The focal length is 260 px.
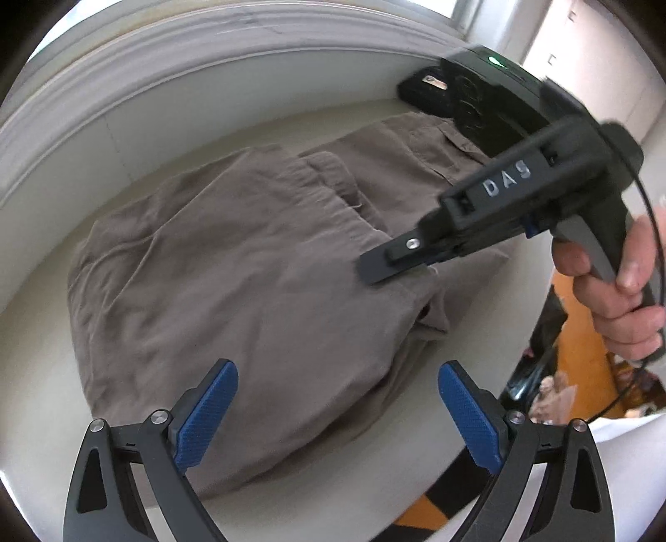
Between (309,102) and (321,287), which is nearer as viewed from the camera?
(321,287)

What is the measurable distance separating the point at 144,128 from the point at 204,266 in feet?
0.623

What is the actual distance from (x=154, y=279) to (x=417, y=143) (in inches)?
11.66

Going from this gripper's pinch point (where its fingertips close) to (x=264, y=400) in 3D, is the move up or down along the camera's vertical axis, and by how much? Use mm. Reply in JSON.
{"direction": "down", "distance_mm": 32}

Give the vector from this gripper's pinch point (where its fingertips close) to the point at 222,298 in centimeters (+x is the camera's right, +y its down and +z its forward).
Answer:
(-7.2, -2.5, 2.5)

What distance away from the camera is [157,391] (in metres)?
0.123

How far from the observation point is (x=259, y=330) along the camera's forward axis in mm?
152

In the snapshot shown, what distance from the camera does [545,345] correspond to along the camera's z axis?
77.6cm

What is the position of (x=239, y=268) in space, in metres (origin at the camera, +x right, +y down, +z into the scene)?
(-0.064, -0.010, 0.168)

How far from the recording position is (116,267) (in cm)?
15.1

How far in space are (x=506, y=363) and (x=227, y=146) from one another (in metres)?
0.377

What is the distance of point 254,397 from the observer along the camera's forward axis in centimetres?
13.3

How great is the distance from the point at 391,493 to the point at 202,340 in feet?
0.539

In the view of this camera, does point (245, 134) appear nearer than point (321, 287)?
No

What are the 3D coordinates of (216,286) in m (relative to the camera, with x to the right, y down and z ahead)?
(-0.079, 0.002, 0.159)

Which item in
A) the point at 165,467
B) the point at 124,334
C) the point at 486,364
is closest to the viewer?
the point at 165,467

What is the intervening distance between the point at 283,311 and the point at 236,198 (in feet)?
0.328

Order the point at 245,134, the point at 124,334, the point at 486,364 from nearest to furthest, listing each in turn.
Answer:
the point at 124,334, the point at 486,364, the point at 245,134

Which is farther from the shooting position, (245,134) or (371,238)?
(245,134)

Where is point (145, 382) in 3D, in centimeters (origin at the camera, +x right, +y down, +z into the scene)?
(-12.4, 6.5, 12.5)

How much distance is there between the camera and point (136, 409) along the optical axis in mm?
116

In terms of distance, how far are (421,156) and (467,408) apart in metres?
0.261

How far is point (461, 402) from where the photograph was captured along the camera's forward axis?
0.084 m

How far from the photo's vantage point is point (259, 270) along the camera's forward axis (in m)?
0.168

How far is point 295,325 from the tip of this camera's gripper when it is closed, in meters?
0.035

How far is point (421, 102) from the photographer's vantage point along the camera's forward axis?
0.384 metres

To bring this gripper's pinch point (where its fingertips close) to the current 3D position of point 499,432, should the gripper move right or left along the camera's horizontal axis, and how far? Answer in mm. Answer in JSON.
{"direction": "right", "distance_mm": 51}
